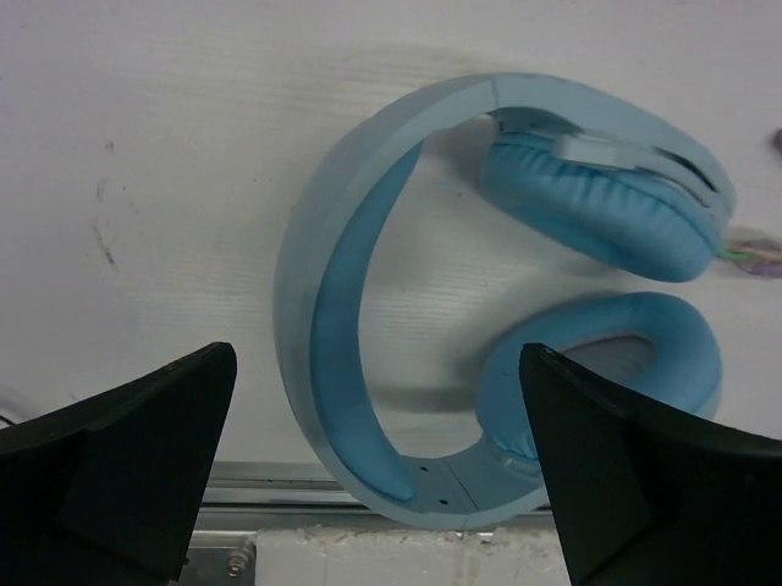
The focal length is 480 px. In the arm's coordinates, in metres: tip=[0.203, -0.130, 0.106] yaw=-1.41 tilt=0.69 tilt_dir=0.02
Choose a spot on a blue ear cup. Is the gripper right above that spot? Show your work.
Blue ear cup: at (631, 220)
Where the gripper would land: (360, 288)
Offset right in the image ~ 0.096 m
Offset up in the image ~ 0.039 m
Image right, in the arm's axes = (cos(yaw), sin(yaw)) = (cos(-1.41), sin(-1.41)) = (0.160, -0.987)
Image up, in the arm's axes = (-sin(yaw), cos(yaw)) = (0.987, 0.160)
Move = offset right * image right + offset up * image up = 0.096 * (0.160, -0.987) + 0.039 * (0.987, 0.160) = (0.054, -0.089) m
Target = tip + move = (0.203, -0.130) + (0.054, -0.089) = (0.257, -0.219) m
Distance to move = sqrt(0.054**2 + (-0.089)**2) = 0.104 m
Lined up (within 0.02 m)? 0.104 >= 0.02, so no
